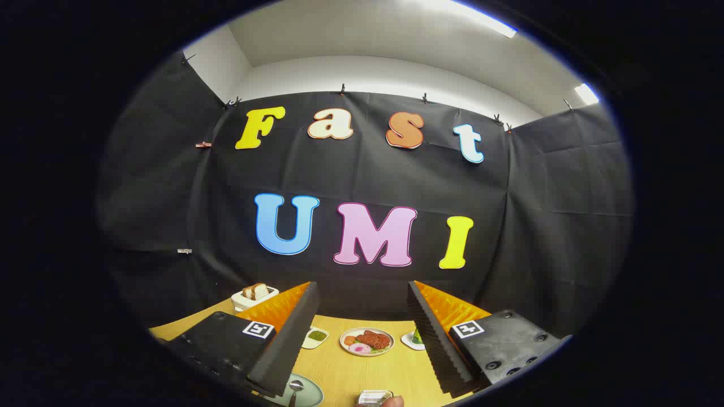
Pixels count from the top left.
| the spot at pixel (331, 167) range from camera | 800 millimetres |
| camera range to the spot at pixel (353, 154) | 802 millimetres |
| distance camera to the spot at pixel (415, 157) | 805 millimetres |
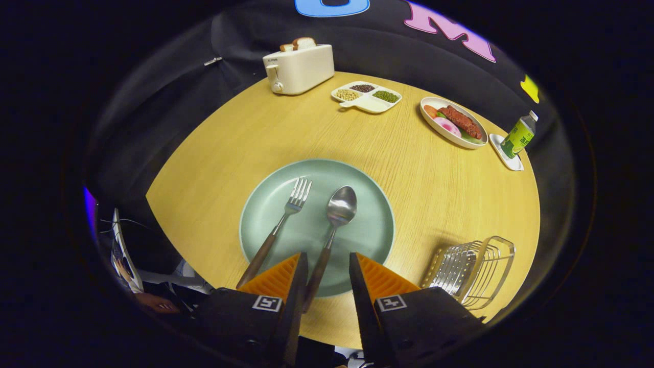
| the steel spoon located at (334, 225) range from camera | 210 millimetres |
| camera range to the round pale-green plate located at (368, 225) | 214 millimetres |
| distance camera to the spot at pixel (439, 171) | 253 millimetres |
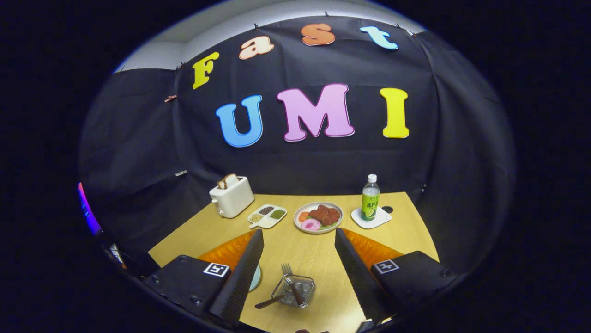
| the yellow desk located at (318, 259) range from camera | 385 millimetres |
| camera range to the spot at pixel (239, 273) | 67 millimetres |
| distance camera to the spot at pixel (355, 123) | 637 millimetres |
